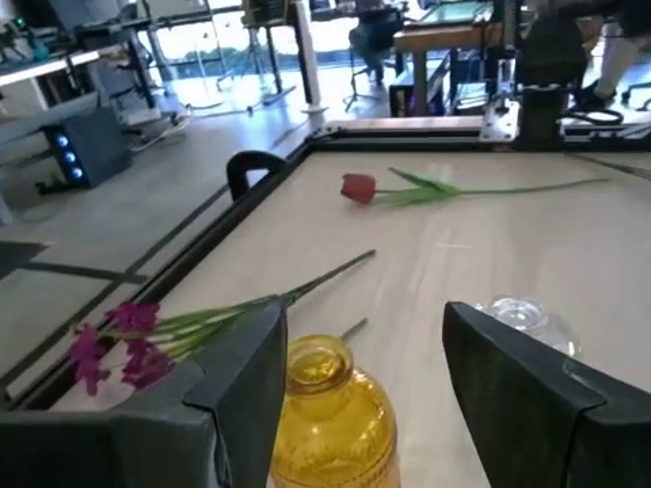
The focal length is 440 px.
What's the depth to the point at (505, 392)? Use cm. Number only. 7.6
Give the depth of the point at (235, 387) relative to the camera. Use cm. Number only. 6.7
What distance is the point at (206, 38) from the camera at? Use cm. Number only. 453.3
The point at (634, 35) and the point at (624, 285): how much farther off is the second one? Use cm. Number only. 12.3
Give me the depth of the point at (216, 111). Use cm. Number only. 439.0
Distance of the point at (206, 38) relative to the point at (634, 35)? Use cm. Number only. 491.5
